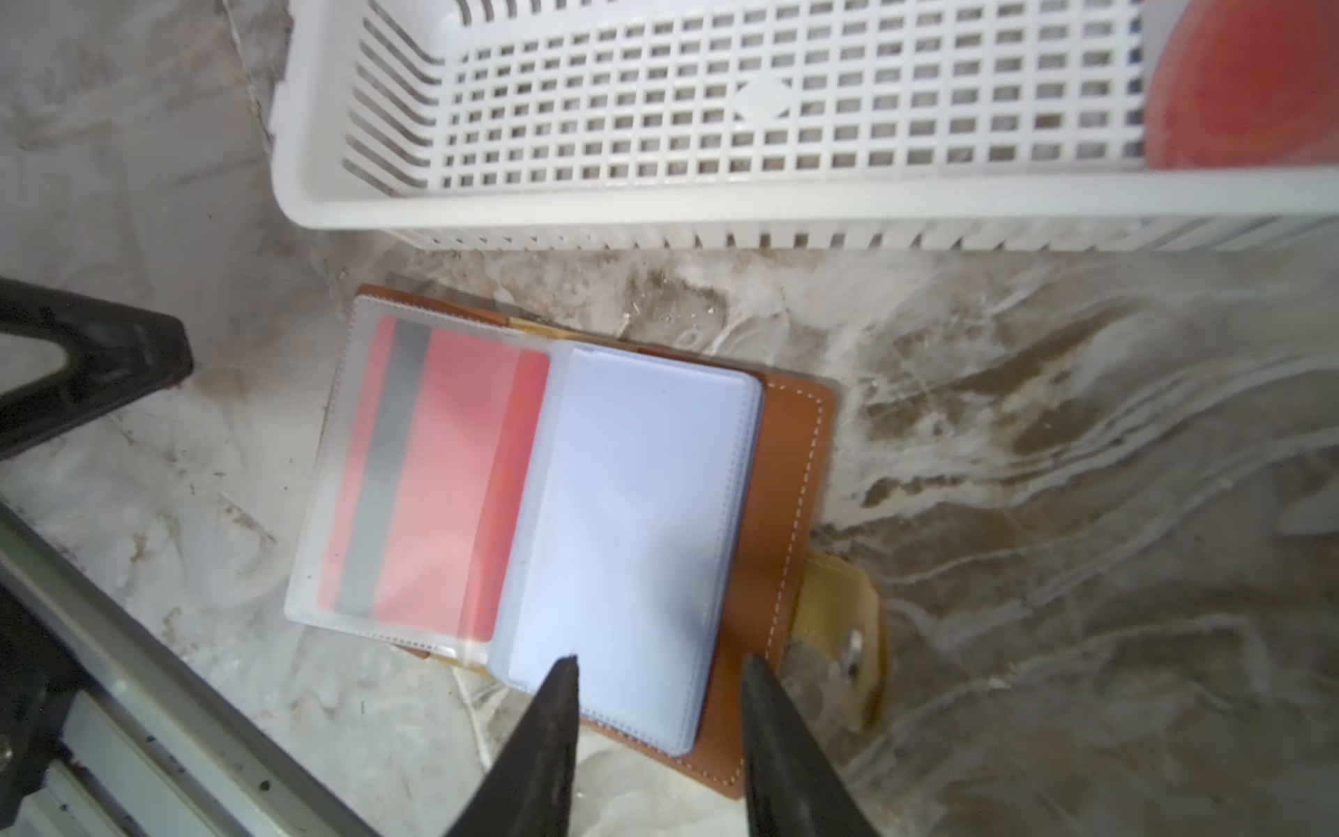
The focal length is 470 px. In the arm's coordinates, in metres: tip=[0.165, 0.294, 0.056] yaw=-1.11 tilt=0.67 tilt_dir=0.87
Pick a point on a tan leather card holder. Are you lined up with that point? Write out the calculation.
Tan leather card holder: pixel (789, 470)
Spot straight below the gripper: (690, 634)
Gap right in the picture ~ 0.027 m
Gap up in the picture ~ 0.040 m
Picture right, in the arm's axes = (cos(yaw), sin(yaw)) = (cos(-1.11), sin(-1.11)) = (0.445, -0.896)
Picture up, in the arm's axes = (-sin(yaw), cos(yaw)) = (0.896, 0.445)
Move = gap right * picture right + gap up * picture up = 0.027 * (0.445, -0.896) + 0.040 * (0.896, 0.445) = (0.048, -0.006) m
New position = tip + move = (0.165, 0.294) + (0.048, -0.006) = (0.213, 0.288) m
Distance to move = sqrt(0.048**2 + (-0.006)**2) = 0.048 m
Lined up (within 0.02 m)? 0.048 >= 0.02, so no
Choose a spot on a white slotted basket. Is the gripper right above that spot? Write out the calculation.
White slotted basket: pixel (653, 210)
Spot straight below the gripper: (690, 634)
Gap right in the picture ~ 0.001 m
Gap up in the picture ~ 0.092 m
Picture right, in the arm's axes = (cos(yaw), sin(yaw)) = (cos(-1.11), sin(-1.11)) = (0.445, -0.896)
Picture up, in the arm's axes = (-sin(yaw), cos(yaw)) = (0.896, 0.445)
Move = gap right * picture right + gap up * picture up = 0.001 * (0.445, -0.896) + 0.092 * (0.896, 0.445) = (0.083, 0.040) m
New position = tip + move = (0.165, 0.294) + (0.083, 0.040) = (0.248, 0.334) m
Distance to move = sqrt(0.083**2 + 0.040**2) = 0.092 m
Lined up (within 0.02 m)? 0.092 >= 0.02, so no
